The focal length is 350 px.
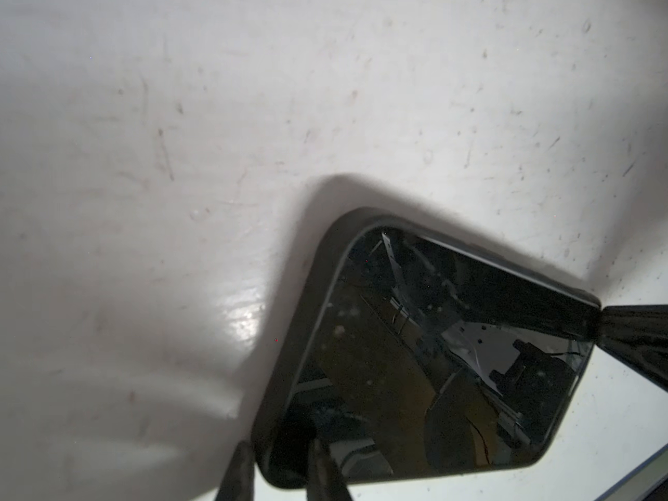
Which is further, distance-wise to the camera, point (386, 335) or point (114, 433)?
point (386, 335)

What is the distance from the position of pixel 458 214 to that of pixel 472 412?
0.069 meters

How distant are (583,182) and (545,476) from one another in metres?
0.151

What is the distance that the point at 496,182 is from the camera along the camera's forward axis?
116 millimetres

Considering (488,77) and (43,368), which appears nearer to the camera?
(43,368)

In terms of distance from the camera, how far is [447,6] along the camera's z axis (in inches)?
3.51

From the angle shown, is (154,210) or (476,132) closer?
(154,210)

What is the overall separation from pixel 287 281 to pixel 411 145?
45 millimetres

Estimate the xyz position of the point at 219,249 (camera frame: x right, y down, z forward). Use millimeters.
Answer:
(-25, 0, 73)

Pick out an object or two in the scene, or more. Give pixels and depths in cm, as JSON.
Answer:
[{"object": "black phone case", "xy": [290, 352], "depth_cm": 8.9}, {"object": "glossy screen", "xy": [420, 364], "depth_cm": 11.1}]

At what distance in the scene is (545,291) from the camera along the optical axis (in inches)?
5.34

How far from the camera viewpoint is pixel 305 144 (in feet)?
0.255

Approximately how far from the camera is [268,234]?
0.079m

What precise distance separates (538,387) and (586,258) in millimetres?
54

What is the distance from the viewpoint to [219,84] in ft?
0.212

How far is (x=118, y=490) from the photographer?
75 mm

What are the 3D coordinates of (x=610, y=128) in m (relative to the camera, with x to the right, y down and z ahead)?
(0.096, -0.041, 0.144)

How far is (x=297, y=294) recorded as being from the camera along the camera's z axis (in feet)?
0.292
